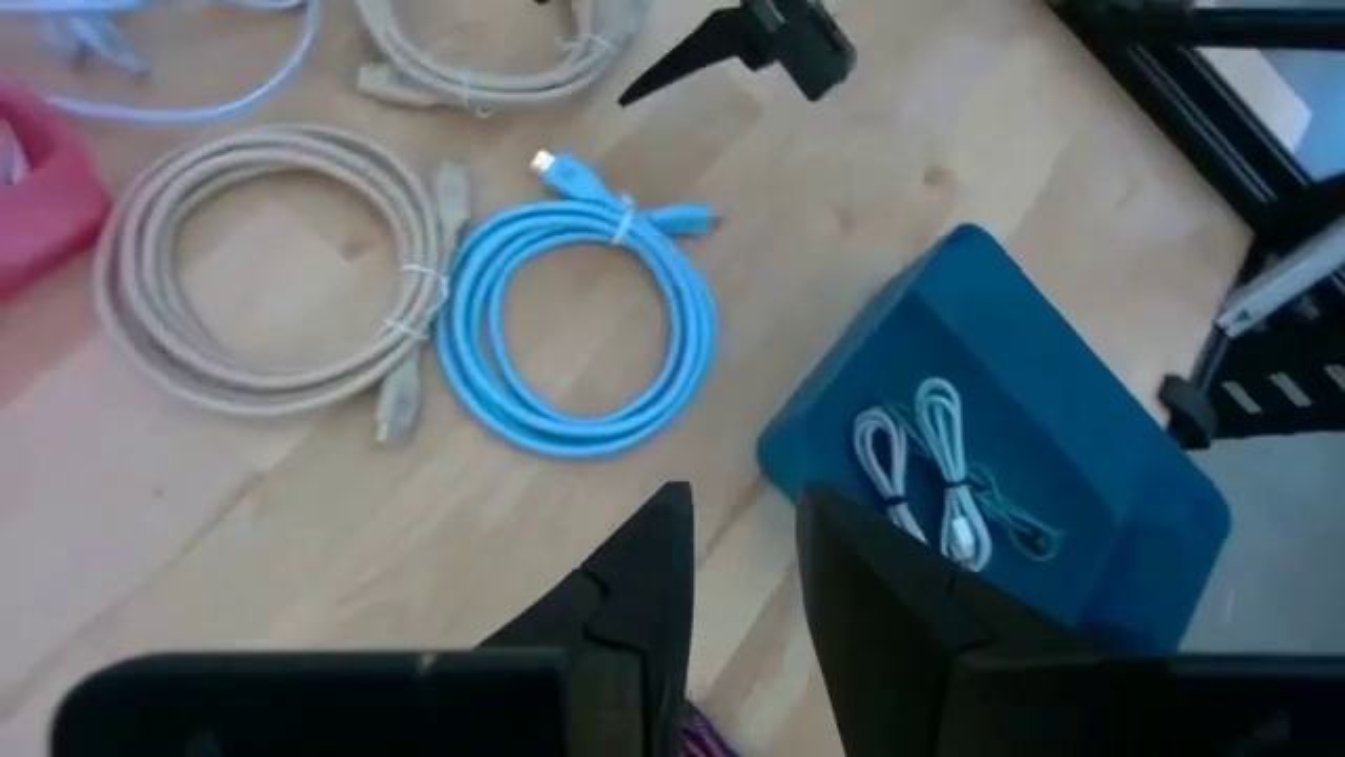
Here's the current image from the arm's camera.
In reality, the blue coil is 14.6 centimeters wide.
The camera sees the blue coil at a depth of 37.9 centimeters.
